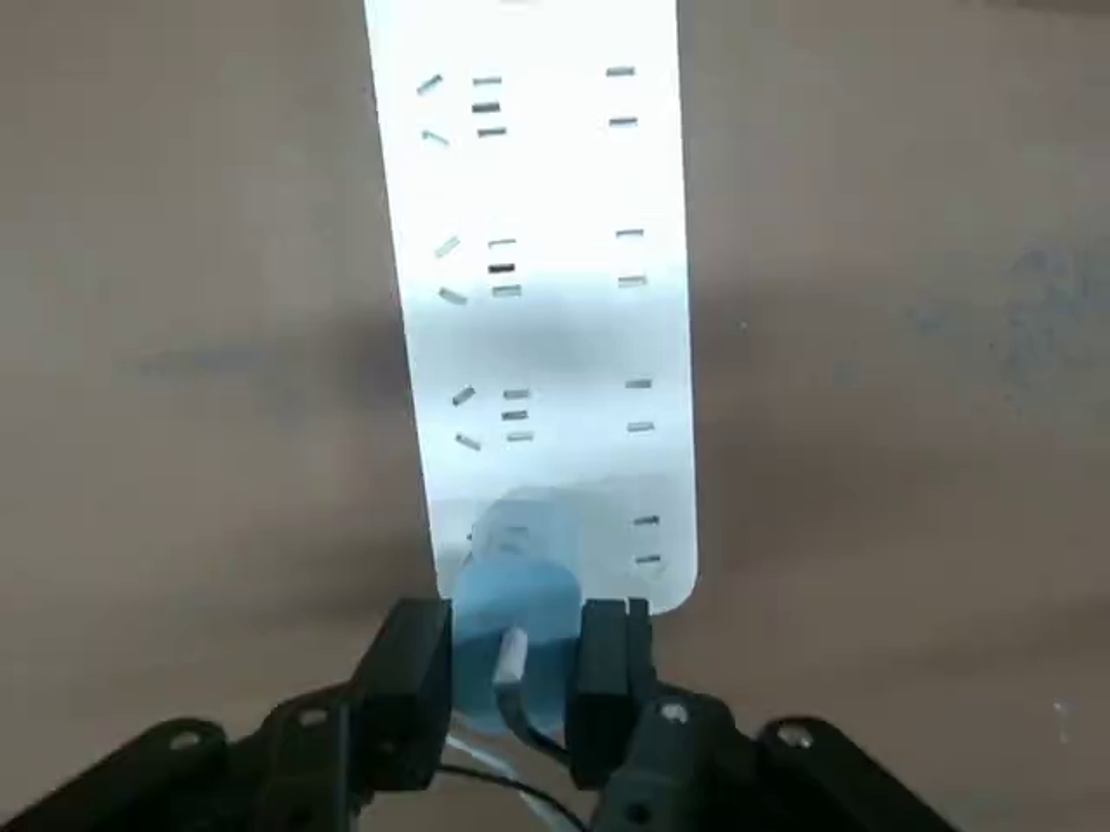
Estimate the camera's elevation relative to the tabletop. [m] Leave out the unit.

0.211

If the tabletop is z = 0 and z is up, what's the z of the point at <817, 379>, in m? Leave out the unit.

0.000

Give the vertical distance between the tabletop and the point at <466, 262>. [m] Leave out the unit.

0.022

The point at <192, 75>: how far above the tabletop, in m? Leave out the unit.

0.000

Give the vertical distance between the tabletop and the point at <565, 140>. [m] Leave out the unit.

0.021

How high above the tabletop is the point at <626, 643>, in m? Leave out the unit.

0.099

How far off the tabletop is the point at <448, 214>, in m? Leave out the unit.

0.021

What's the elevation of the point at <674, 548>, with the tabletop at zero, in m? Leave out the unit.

0.024

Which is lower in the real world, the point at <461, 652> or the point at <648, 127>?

point at <648, 127>

